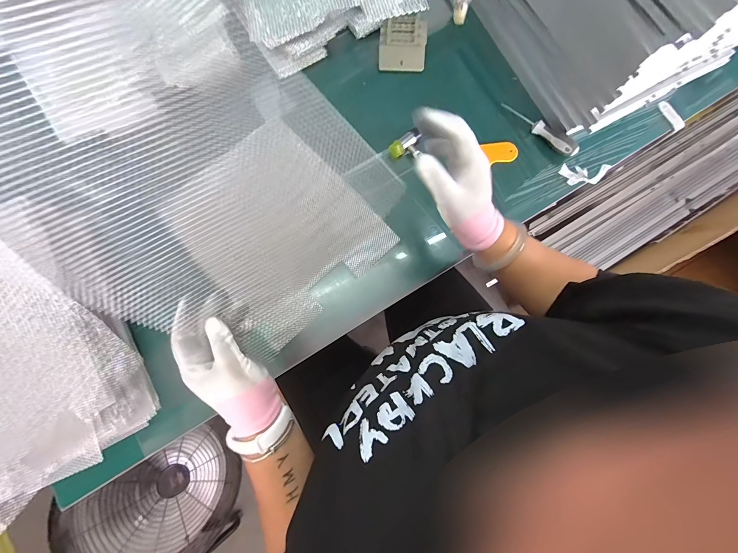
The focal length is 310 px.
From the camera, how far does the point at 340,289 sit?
742 millimetres

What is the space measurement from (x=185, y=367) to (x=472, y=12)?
773 mm

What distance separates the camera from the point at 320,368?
73.4cm

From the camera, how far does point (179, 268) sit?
19.46 inches

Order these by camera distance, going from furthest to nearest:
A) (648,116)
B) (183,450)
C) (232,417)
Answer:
(183,450) > (648,116) > (232,417)

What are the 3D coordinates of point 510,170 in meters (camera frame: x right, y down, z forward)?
(0.319, -0.239, 0.708)

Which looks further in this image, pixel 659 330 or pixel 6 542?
pixel 6 542

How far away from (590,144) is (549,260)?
471mm

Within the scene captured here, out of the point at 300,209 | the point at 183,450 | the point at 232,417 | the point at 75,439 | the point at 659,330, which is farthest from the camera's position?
the point at 183,450

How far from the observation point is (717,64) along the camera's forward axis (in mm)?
556

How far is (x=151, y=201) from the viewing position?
50.1 cm

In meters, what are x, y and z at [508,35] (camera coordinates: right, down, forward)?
(0.254, -0.439, 0.571)

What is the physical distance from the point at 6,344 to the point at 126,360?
163 millimetres

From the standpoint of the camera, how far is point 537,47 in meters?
0.535

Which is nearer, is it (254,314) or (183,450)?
(254,314)

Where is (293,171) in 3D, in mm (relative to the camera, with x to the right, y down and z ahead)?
(-135, -189, 566)

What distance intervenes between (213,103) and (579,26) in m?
0.560

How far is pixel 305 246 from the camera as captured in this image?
21.27 inches

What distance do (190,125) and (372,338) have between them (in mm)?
889

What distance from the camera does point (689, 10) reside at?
1.068 feet

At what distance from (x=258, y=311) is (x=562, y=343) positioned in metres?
0.411

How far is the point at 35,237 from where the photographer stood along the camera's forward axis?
43.1cm

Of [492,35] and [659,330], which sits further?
[492,35]
